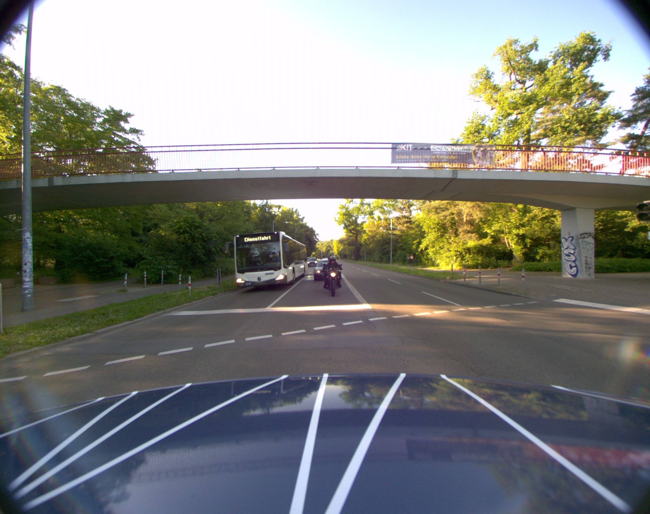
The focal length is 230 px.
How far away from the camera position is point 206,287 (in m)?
13.6

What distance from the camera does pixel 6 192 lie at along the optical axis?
10951 mm

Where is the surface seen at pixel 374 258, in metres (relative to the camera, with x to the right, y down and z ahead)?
(12.35, -0.18, 58.02)

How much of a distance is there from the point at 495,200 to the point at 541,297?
637 centimetres

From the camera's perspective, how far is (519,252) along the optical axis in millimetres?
21181

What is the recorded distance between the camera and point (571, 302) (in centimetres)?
819

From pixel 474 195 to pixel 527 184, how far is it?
2177 millimetres

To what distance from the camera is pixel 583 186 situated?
1103cm

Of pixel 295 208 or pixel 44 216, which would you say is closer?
pixel 44 216

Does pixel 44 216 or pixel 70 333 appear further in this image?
pixel 44 216

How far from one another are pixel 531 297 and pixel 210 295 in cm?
1367

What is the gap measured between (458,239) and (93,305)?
91.1ft

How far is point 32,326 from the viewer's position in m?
6.25

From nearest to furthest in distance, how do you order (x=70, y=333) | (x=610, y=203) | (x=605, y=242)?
(x=70, y=333), (x=610, y=203), (x=605, y=242)

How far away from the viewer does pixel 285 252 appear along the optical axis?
11.5 metres

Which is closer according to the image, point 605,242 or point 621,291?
point 621,291

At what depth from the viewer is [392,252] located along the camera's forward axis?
142 ft

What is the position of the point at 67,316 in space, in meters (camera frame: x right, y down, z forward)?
(-8.25, 1.82, 7.29)

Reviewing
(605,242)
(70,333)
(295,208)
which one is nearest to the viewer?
(70,333)

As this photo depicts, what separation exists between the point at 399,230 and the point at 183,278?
3534 cm

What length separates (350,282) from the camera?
14262 millimetres

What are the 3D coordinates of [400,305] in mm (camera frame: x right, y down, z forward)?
(2528, 1563, 7826)

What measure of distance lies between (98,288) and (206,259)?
6.25 metres
